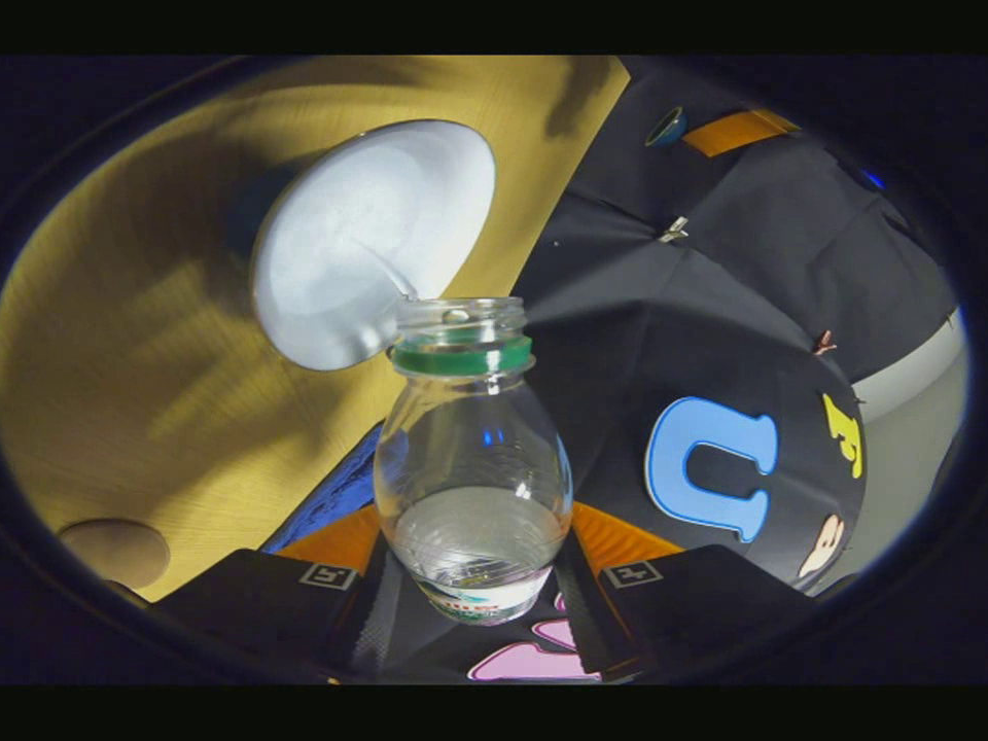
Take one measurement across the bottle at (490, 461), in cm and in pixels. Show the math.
Physical size ≈ 6.0 cm
Endpoints: (374, 465), (566, 459)
Size in the image = √((566 − 374)² + (465 − 459)²) = 192 px
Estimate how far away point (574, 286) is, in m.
0.518
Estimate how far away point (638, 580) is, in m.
0.062
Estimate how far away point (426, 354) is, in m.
0.079
